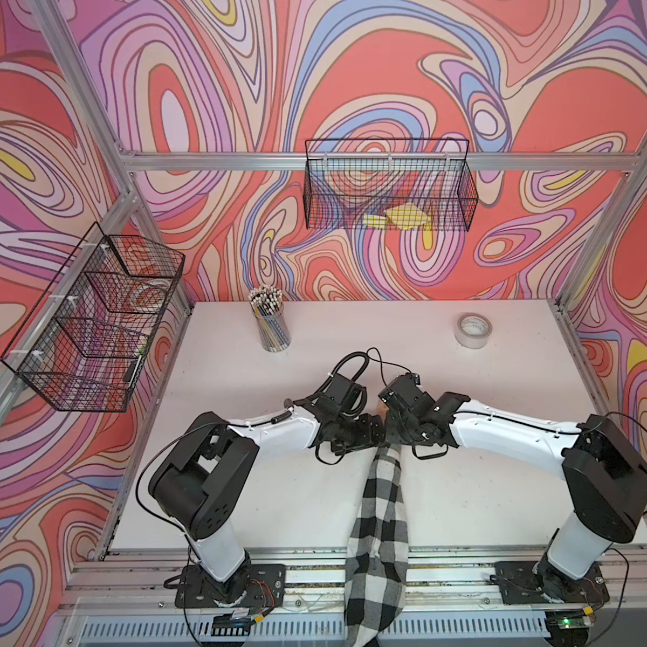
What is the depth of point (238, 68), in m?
0.794
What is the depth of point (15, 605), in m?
0.644
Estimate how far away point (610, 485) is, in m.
0.456
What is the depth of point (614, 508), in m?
0.449
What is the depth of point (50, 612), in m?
0.714
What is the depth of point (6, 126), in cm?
63.3
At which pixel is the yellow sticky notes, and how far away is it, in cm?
(406, 215), 92.6 cm
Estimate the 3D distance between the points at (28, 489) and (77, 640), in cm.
28.8
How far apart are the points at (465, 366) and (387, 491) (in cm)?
44.4
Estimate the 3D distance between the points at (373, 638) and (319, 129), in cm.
100.8
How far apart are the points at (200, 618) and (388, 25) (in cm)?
115.7
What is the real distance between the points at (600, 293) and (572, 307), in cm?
14.4
